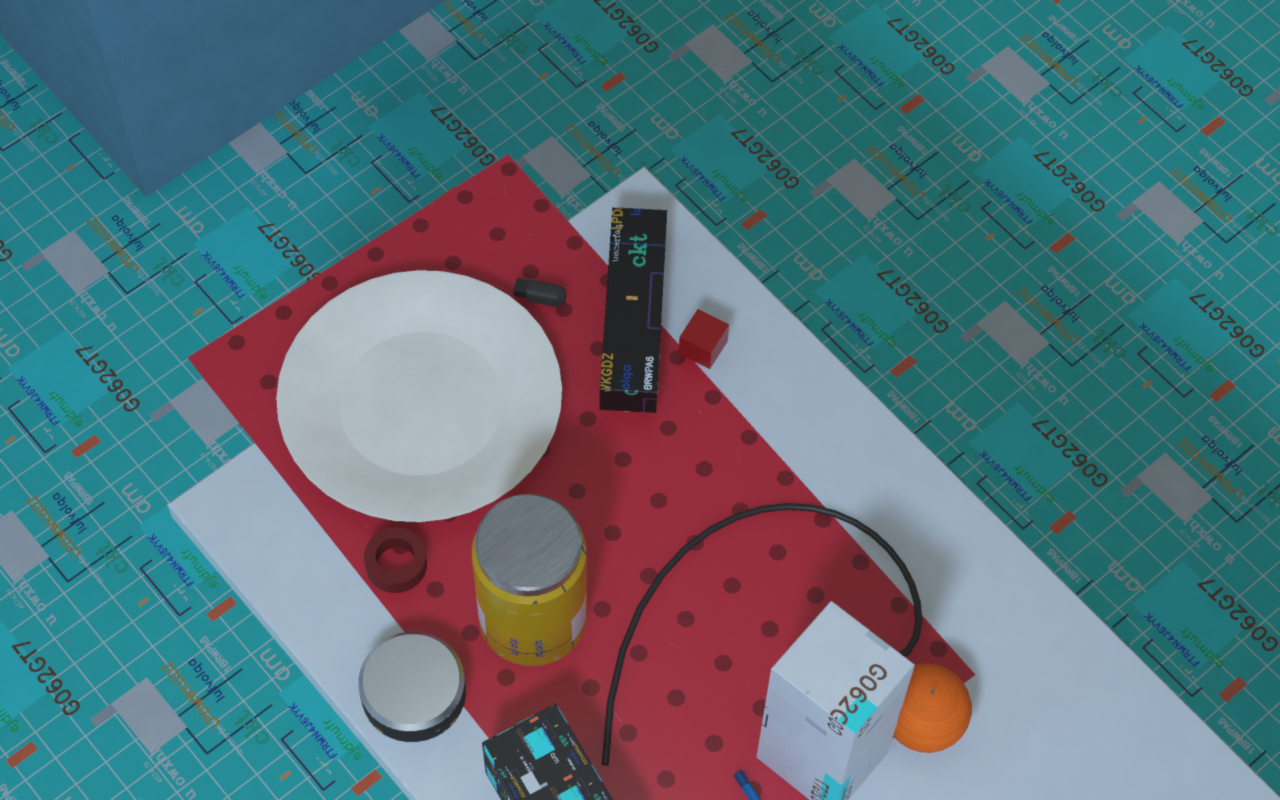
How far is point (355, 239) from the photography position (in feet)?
10.55

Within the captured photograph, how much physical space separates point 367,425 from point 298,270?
1123mm

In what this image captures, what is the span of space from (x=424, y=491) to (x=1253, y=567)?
1.33 metres

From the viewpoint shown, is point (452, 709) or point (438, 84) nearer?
point (452, 709)

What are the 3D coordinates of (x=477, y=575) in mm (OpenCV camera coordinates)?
(-126, 136, 1902)

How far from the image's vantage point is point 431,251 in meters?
2.19

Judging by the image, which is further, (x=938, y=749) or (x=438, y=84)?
(x=438, y=84)

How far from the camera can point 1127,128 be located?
10.880 ft

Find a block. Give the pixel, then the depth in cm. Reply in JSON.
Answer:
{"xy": [703, 339], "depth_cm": 212.1}

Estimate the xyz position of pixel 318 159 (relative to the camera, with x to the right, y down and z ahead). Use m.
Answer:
(-0.428, -0.320, 3.274)

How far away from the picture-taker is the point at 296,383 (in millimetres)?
2110

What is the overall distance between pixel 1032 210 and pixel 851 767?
152.7 centimetres

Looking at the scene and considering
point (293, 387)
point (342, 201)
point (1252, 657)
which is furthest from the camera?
point (342, 201)

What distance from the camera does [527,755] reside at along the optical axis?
189.9 cm

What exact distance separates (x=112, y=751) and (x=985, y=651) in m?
1.26

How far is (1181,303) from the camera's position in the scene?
3.19 metres

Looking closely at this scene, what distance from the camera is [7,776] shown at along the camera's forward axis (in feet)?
9.41

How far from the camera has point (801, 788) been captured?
6.409 ft
